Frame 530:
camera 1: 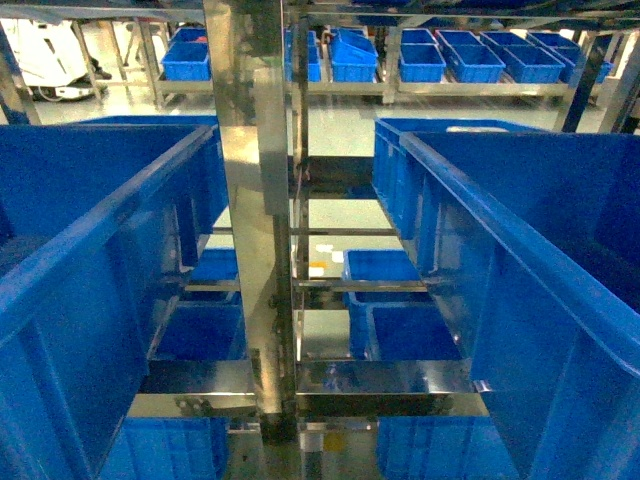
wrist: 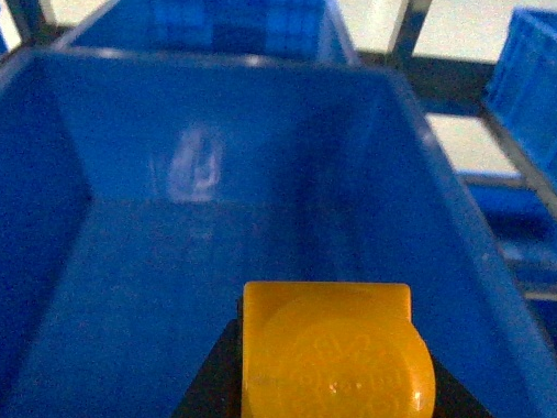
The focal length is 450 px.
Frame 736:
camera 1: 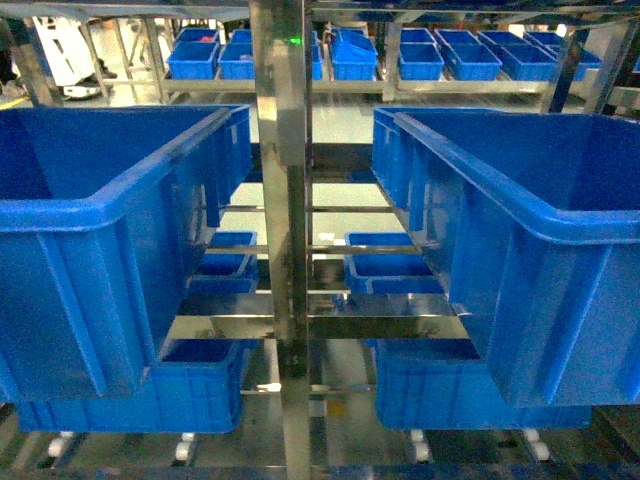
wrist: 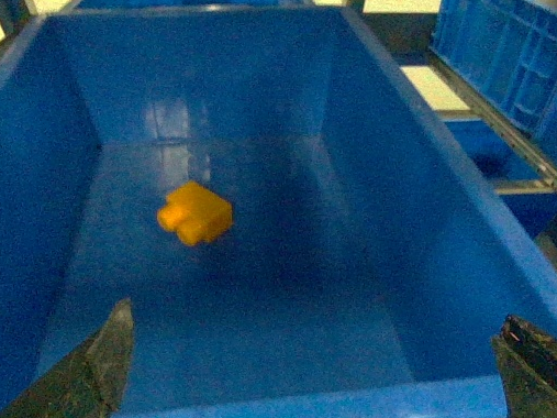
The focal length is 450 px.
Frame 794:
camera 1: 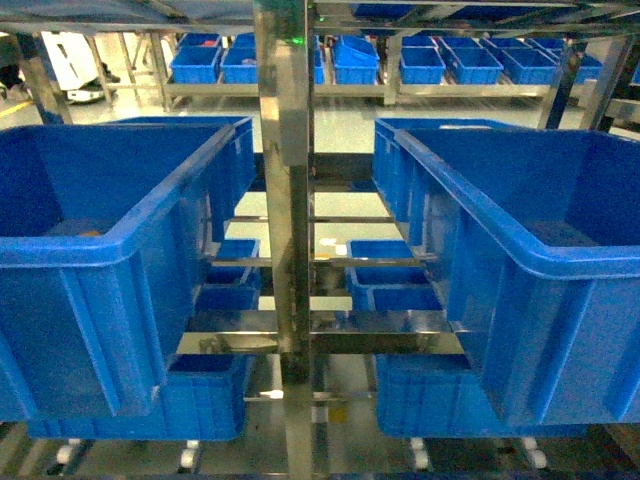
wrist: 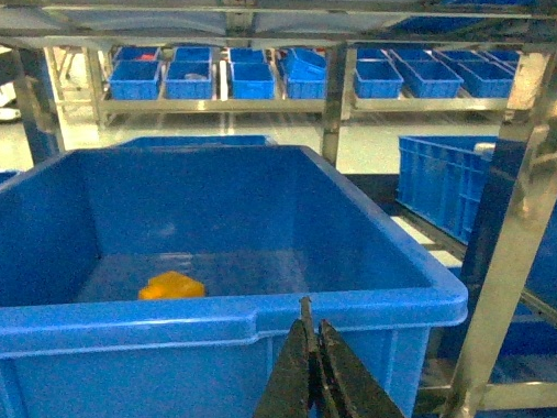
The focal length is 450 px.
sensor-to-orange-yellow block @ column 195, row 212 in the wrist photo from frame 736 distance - 45.3 centimetres
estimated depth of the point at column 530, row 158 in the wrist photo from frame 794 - 32.6 centimetres
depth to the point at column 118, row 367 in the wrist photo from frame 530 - 35.4 centimetres
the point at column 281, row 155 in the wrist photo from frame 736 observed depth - 58.4 centimetres
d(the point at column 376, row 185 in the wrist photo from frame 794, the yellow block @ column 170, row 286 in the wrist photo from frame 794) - 72.5 centimetres
